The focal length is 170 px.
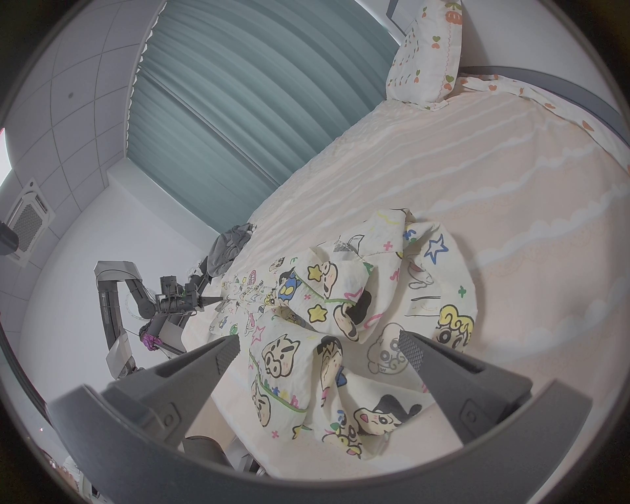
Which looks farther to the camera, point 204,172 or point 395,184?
point 204,172

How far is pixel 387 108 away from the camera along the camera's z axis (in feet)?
1.923

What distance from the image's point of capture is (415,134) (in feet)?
0.980

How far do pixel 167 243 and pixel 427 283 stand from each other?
10.291 ft

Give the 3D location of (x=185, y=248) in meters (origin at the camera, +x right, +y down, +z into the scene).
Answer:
(-2.073, -0.058, 2.310)

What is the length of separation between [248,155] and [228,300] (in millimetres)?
1647

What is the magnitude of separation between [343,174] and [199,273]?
2716mm

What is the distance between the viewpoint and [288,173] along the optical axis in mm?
1671

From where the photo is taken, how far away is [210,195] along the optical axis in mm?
2074

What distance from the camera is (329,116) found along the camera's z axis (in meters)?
1.177

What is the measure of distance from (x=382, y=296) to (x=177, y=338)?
3.066 m

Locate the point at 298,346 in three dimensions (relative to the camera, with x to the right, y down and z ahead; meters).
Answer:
(-0.013, 0.074, 0.123)

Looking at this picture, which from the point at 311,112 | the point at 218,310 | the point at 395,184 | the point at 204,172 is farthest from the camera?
the point at 204,172

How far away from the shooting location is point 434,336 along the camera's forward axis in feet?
0.332

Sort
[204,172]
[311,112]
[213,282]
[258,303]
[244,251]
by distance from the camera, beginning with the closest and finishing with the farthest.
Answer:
[258,303]
[244,251]
[213,282]
[311,112]
[204,172]

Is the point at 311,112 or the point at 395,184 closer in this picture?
the point at 395,184

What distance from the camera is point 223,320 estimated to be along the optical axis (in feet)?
1.394

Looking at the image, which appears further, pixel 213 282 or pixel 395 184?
pixel 213 282

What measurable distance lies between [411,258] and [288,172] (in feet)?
5.804

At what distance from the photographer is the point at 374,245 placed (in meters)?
0.149

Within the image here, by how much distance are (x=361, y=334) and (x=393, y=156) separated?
34.6 centimetres

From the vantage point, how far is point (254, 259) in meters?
0.570

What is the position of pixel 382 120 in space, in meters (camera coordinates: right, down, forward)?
(0.259, -0.509, 0.525)
